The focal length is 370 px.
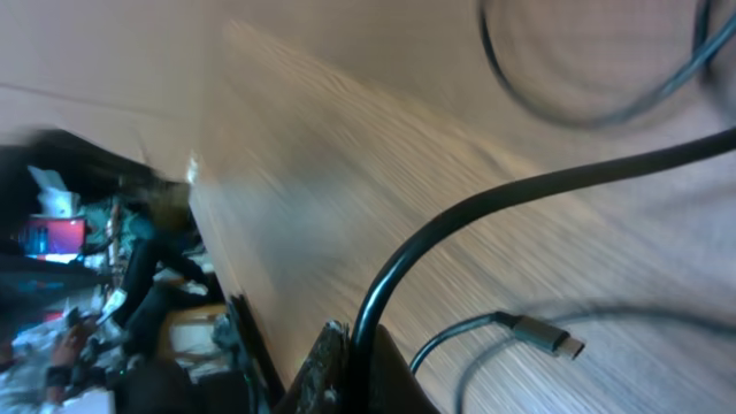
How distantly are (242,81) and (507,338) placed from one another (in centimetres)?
58.7

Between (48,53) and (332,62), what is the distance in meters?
0.583

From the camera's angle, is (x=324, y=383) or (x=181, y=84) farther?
(x=181, y=84)

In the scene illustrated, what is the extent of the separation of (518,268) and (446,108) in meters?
0.126

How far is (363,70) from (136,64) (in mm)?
590

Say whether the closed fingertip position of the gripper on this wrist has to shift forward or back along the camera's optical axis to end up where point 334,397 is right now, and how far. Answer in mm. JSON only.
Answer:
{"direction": "back", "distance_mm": 34}

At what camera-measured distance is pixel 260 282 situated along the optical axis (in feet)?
1.740

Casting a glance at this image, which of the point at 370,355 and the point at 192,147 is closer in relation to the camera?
the point at 370,355

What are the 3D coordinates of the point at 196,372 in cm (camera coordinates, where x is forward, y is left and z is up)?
(43.9, 20.0, -19.8)

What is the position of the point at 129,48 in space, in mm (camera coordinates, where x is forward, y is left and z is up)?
(704, 449, 298)

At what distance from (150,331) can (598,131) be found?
1.789 metres

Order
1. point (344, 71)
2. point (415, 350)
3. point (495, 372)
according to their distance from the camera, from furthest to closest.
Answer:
point (344, 71) → point (415, 350) → point (495, 372)

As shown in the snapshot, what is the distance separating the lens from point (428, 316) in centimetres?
28.1

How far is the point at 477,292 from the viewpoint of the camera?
248mm

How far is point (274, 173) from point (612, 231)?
1.353 ft

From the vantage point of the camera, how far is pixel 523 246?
0.737ft

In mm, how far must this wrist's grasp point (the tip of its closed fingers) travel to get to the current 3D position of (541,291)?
158

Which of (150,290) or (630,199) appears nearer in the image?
(630,199)

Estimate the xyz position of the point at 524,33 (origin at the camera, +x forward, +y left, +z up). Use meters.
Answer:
(0.232, -0.100, 0.107)

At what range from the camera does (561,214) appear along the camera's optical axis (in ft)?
0.683

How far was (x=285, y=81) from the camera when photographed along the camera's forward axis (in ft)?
1.644

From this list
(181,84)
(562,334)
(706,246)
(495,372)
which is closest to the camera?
(706,246)

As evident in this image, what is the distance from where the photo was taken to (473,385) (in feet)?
0.808

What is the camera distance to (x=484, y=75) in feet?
0.831

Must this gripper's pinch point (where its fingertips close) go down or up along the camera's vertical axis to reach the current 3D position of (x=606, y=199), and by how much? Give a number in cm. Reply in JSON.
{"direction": "up", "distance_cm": 3.8}

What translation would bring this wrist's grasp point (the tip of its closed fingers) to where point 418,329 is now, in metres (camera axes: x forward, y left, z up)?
(0.194, -0.041, -0.061)

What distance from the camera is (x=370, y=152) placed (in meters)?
0.347
